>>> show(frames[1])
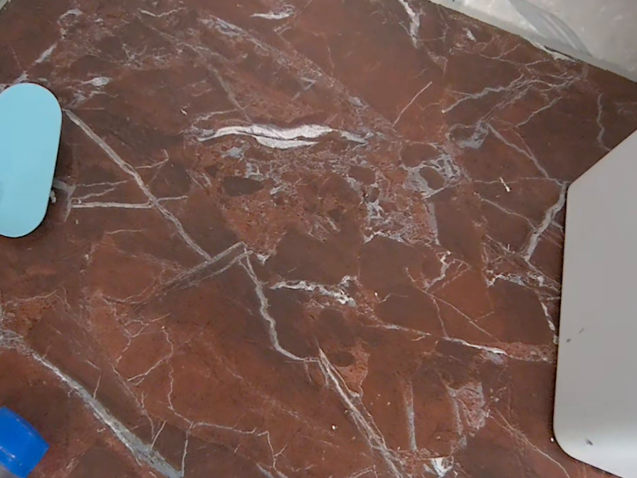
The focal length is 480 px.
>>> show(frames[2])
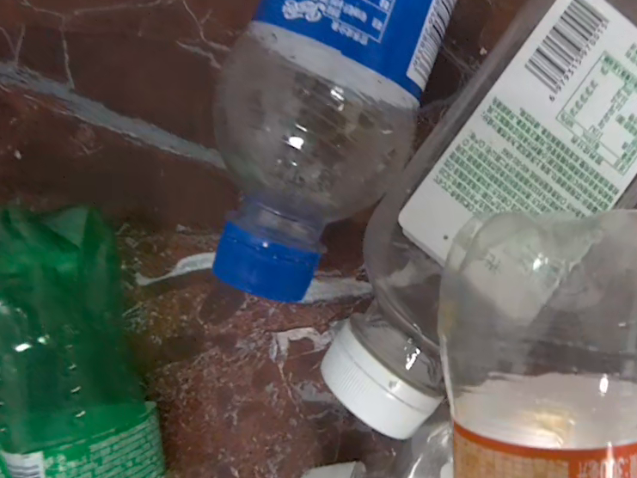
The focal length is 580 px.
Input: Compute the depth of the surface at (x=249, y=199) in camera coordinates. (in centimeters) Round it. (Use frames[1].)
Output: about 32 cm
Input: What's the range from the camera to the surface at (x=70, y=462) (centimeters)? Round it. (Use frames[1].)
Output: about 23 cm
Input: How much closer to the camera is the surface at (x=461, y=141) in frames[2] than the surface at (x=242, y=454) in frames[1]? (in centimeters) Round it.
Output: 8 cm
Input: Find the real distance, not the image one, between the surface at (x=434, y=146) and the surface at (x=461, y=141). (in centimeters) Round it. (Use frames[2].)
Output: about 1 cm
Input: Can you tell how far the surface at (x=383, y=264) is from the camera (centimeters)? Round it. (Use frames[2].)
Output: about 18 cm
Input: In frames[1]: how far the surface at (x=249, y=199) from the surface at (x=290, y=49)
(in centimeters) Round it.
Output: about 13 cm
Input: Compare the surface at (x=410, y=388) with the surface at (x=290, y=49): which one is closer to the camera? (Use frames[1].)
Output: the surface at (x=410, y=388)
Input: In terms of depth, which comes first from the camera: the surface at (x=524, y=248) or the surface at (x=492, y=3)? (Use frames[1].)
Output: the surface at (x=524, y=248)
